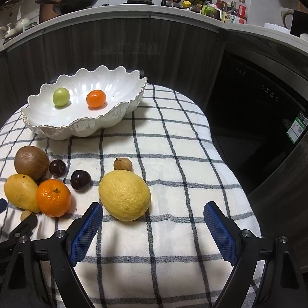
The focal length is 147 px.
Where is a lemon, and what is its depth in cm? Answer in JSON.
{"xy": [125, 195], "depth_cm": 13.6}
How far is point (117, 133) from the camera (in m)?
0.265
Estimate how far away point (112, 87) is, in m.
0.353
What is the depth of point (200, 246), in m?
0.152
